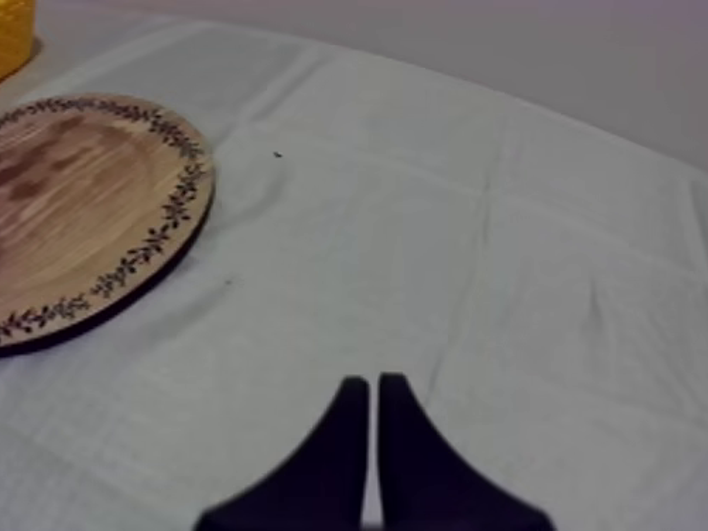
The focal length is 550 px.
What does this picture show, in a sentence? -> It shows a round wooden board with a decorated rim on a white cloth, with a bit of something yellow in the corner and my dark gripper fingers at the bottom.
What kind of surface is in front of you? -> It's a surface covered with a creased white cloth.
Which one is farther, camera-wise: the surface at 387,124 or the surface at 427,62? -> surface at 427,62
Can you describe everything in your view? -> A round wooden board with a dark leafy pattern around its rim lies on the left, partly cut off by the edge of the picture. Part of something yellow shows in the top left corner, and the rest of the white cloth is mostly bare apart from creases and a couple of tiny dark specks. The dark fingers of my gripper reach in from the bottom.
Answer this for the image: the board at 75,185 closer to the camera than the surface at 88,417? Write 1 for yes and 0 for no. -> 0
